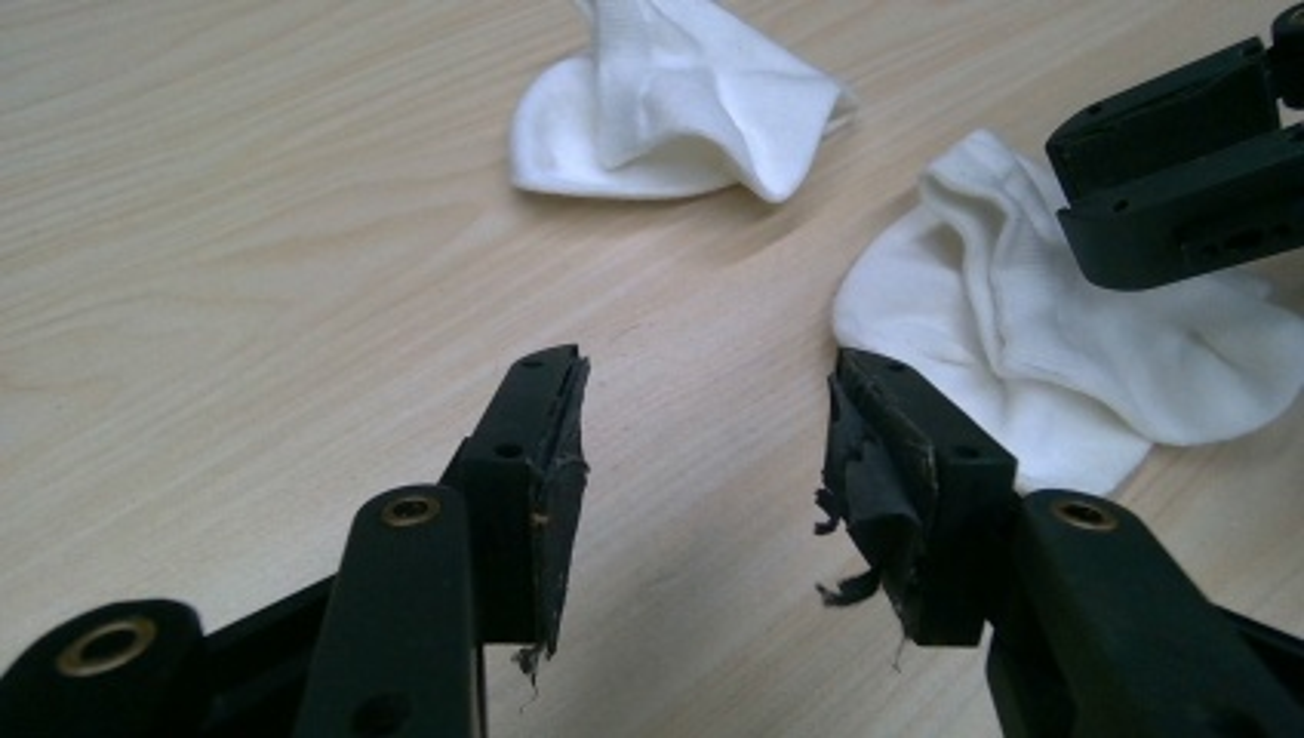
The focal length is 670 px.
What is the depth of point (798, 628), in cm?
12.8
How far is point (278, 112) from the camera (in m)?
0.206
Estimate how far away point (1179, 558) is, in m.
0.140
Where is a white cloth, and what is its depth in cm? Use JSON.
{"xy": [687, 112], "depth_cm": 17.3}
